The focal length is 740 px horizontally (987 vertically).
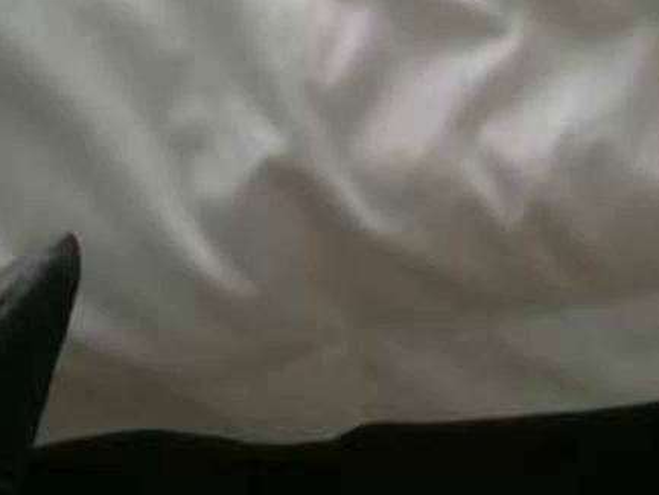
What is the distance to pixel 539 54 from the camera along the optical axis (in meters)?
0.27

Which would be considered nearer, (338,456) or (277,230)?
(277,230)

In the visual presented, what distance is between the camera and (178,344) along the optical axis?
11.01 inches

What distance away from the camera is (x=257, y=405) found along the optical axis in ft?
0.99

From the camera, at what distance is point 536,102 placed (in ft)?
0.89

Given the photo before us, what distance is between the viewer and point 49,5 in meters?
0.26

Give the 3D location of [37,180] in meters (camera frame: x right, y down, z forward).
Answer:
(-0.104, -0.018, 0.264)

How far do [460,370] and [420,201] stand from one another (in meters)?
0.06

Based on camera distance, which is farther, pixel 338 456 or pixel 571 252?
pixel 338 456

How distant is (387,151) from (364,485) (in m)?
0.15

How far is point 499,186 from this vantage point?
10.58 inches

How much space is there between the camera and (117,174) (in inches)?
10.35

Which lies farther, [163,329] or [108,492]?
[108,492]

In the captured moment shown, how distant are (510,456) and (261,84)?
0.628 feet

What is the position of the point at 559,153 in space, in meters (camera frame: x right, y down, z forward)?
(0.085, -0.026, 0.270)

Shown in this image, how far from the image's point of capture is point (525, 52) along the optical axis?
10.63 inches

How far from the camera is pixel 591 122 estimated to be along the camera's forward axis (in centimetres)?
27.1

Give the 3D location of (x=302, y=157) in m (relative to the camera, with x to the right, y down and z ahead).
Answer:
(-0.010, -0.024, 0.263)

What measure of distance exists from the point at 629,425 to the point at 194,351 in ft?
0.69

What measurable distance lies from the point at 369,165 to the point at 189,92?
0.218 ft
